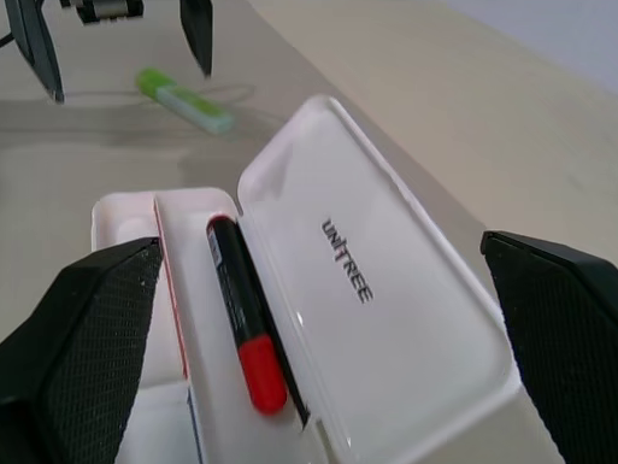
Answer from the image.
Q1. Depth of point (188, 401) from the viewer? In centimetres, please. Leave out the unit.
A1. 21.5

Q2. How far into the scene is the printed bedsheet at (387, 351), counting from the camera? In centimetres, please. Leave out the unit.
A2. not in the image

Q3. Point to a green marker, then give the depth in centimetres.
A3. (187, 100), 39.8 cm

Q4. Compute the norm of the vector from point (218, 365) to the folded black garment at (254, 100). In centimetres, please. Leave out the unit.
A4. can't see any folded black garment

